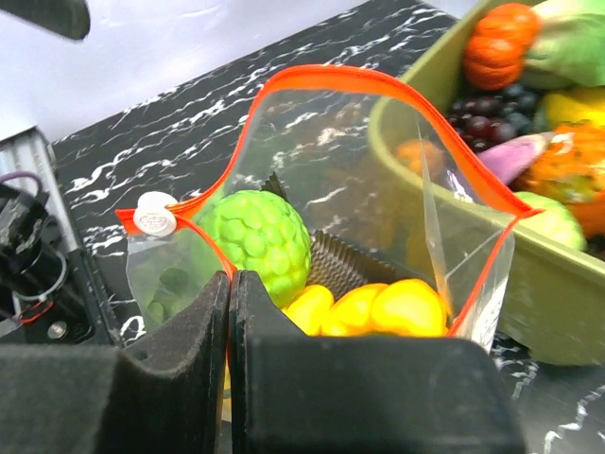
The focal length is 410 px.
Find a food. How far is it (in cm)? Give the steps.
Pixel: (506, 30)
Endpoints: (472, 34), (523, 55)
Apparent span = sqrt((523 - 472)^2 + (55 - 34)^2) = 55 px
Actual span ≈ 5.2 cm
Distance = focal length * actual span / apparent span = 410 * 5.2 / 55 = 38.8 cm
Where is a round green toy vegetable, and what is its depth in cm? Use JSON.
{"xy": [553, 222], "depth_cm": 31.1}
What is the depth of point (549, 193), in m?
0.354
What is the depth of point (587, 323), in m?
0.278
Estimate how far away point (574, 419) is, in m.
0.336
